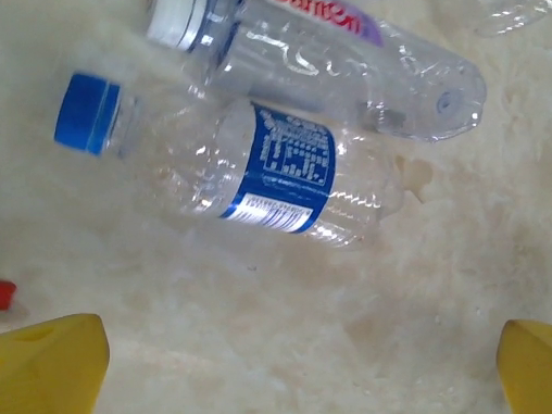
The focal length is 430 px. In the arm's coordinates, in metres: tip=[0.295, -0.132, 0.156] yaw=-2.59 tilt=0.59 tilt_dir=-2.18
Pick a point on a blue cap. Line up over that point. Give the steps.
Blue cap: at (90, 102)
Going straight down, the gripper lands at: (150, 194)
Gap right in the picture ≈ -0.027 m
Gap up in the picture ≈ 0.047 m
Picture right, in the arm's axes = (cos(yaw), sin(yaw)) = (cos(-2.59), sin(-2.59)) = (-0.852, -0.524)
Picture up, in the arm's axes = (-sin(yaw), cos(yaw)) = (0.524, -0.852)
Move = gap right × picture right + gap up × picture up = -0.027 × (-0.852, -0.524) + 0.047 × (0.524, -0.852) = (0.048, -0.026) m
New position = tip + move = (0.295, -0.132) + (0.048, -0.026) = (0.343, -0.158) m
Distance to move = √(0.048² + (-0.026)²) = 0.055 m
Already lined up (within 0.02 m)? 0.055 ≥ 0.02, so no
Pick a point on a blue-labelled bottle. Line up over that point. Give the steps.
Blue-labelled bottle: at (242, 162)
Going straight down, the gripper lands at: (150, 194)
Gap right in the picture ≈ 0.024 m
Gap up in the picture ≈ 0.023 m
Picture right, in the arm's axes = (cos(yaw), sin(yaw)) = (cos(-2.59), sin(-2.59)) = (-0.852, -0.524)
Picture up, in the arm's axes = (-sin(yaw), cos(yaw)) = (0.524, -0.852)
Move = gap right × picture right + gap up × picture up = 0.024 × (-0.852, -0.524) + 0.023 × (0.524, -0.852) = (-0.008, -0.032) m
New position = tip + move = (0.295, -0.132) + (-0.008, -0.032) = (0.287, -0.164) m
Distance to move = √((-0.008)² + (-0.032)²) = 0.033 m
Already lined up (within 0.02 m)? 0.033 ≥ 0.02, so no
